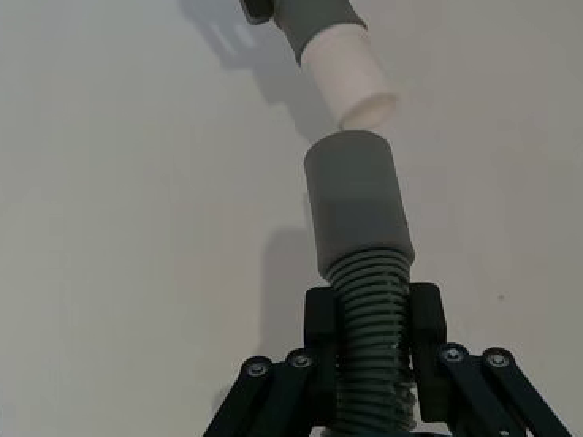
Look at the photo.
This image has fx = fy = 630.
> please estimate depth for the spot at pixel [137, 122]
0.278 m
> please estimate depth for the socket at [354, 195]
0.165 m
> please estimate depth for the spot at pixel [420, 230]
0.283 m
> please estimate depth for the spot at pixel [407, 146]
0.311 m
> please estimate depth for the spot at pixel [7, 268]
0.232 m
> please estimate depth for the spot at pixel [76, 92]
0.282 m
